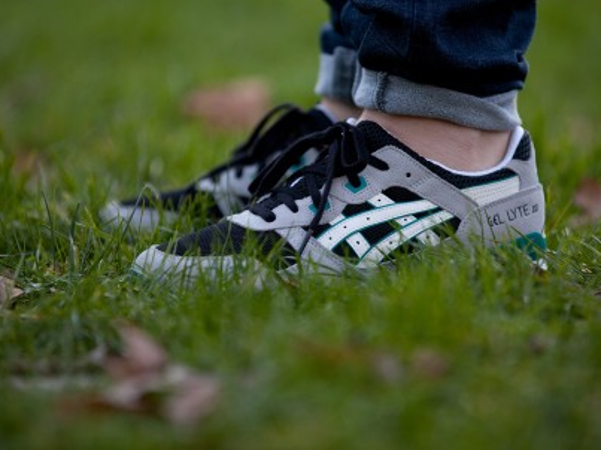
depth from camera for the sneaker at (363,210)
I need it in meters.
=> 0.834
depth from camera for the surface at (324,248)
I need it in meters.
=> 0.825
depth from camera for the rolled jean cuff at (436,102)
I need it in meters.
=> 0.833
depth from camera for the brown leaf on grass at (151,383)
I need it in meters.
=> 0.672
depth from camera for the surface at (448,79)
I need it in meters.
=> 0.822
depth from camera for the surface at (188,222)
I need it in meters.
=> 0.925
